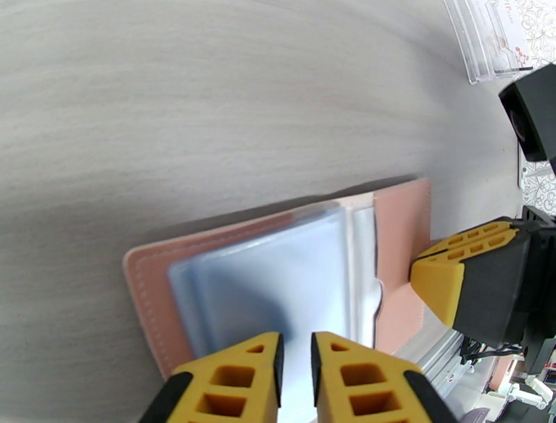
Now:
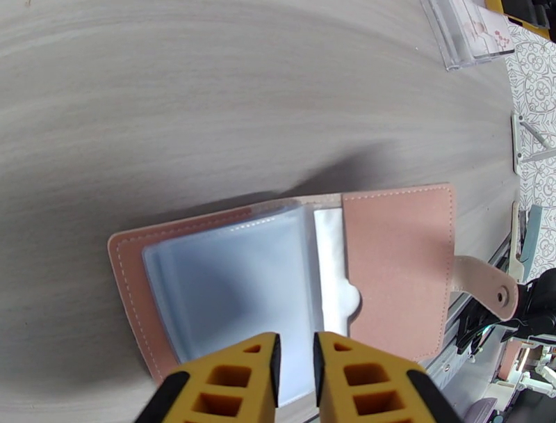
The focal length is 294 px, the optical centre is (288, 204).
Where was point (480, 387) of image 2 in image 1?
[473, 397]
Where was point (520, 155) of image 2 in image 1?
[524, 170]
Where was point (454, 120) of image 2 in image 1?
[474, 132]
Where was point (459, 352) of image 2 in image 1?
[462, 362]
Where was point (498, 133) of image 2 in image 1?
[507, 147]
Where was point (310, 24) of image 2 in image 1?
[357, 22]
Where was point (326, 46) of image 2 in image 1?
[371, 47]
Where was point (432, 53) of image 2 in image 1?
[457, 64]
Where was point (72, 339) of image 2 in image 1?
[83, 363]
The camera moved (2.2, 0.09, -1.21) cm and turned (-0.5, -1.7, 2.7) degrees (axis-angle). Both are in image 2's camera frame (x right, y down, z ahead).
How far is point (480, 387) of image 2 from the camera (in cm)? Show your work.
Match in image 1: (473, 397)
Lens distortion: too large to triangulate
Depth by eye ≈ 48.7 cm
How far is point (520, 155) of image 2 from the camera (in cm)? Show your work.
Match in image 1: (524, 170)
Lens distortion: too large to triangulate
Depth by eye ≈ 40.6 cm
